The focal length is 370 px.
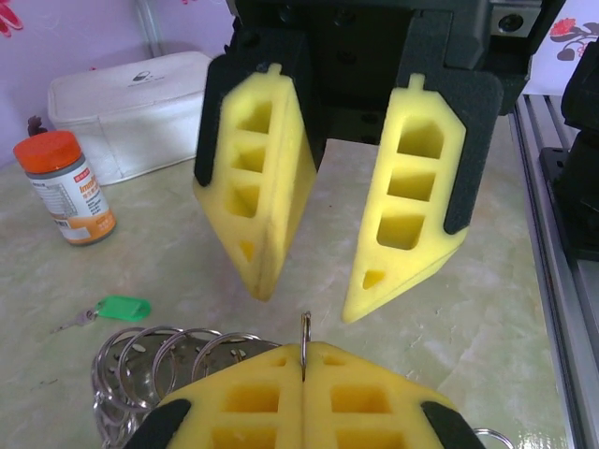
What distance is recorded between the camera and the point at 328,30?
0.109 meters

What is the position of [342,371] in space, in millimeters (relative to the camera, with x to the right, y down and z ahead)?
(9, 30, 74)

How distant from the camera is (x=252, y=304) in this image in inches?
12.09

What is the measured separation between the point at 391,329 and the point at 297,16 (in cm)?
23.1

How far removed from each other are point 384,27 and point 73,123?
443 mm

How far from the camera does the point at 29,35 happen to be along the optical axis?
579mm

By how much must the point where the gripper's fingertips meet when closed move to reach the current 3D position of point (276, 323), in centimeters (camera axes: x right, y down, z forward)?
(-1.9, 4.8, 19.5)

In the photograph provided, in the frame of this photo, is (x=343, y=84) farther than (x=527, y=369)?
No

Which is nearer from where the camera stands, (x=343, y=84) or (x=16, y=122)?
(x=343, y=84)

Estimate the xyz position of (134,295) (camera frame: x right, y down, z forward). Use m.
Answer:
(-0.147, 0.063, 0.325)

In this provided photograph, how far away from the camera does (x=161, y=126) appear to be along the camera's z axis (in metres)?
0.478

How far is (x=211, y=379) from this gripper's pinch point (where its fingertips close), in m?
0.030

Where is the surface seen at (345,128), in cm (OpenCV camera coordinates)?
(1.9, -3.9, 15.1)

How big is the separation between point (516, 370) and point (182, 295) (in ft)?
0.859

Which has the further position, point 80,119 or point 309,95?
point 80,119

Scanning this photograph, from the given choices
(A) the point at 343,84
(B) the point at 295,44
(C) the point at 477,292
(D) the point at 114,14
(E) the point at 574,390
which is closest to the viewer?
(B) the point at 295,44

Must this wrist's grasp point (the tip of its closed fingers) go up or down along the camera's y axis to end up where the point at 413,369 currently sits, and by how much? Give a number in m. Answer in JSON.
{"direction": "down", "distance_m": 0.070}

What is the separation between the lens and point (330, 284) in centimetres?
31.8

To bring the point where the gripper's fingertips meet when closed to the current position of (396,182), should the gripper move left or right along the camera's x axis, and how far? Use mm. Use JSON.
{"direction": "right", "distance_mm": 25}

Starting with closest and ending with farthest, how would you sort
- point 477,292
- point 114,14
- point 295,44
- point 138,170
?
1. point 295,44
2. point 477,292
3. point 138,170
4. point 114,14

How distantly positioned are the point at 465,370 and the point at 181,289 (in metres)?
0.236

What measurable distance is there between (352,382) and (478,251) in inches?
12.05

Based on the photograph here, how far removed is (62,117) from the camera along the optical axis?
0.435 meters

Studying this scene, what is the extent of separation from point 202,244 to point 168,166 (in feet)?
0.622

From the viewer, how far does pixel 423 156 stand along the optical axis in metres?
0.102

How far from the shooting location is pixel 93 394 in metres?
0.253

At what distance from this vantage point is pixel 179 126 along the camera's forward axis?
1.607 ft
